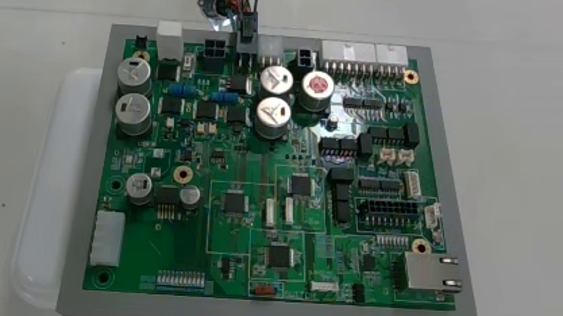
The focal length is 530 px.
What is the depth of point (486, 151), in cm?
45.7
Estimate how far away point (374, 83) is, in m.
0.304
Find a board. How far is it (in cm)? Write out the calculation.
Position in the image: (312, 211)
Endpoints: (103, 165), (435, 182)
Span in the image = √((435 - 103)² + (182 - 165)²) = 332 px
Physical span ≈ 17.1 cm
Distance from the camera = focal length × physical span / span in the image = 530 × 17.1 / 332 = 27.3 cm
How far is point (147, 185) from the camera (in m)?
0.252
